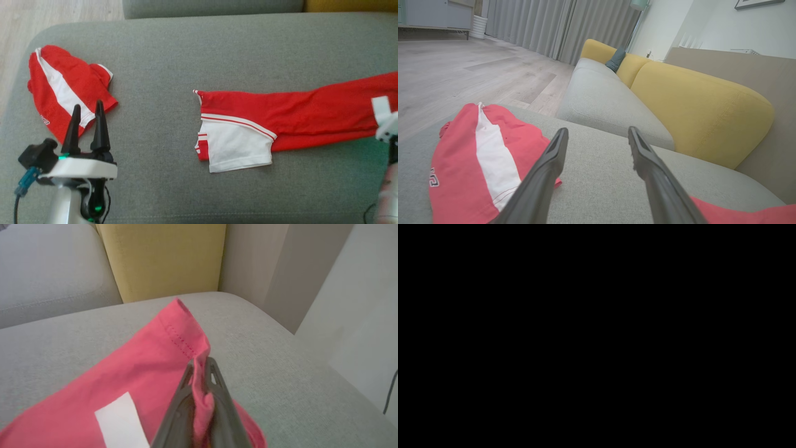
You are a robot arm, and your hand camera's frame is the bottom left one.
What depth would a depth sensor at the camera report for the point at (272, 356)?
Roughly 25.6 cm.

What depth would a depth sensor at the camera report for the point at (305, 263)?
Roughly 45.2 cm.

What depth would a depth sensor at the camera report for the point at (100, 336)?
Roughly 26.5 cm.

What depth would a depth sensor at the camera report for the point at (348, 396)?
Roughly 20.9 cm.

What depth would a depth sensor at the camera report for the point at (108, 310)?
Roughly 33.4 cm.

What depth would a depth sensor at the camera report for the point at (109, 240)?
Roughly 41.4 cm.

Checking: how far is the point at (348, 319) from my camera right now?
Roughly 52.9 cm.

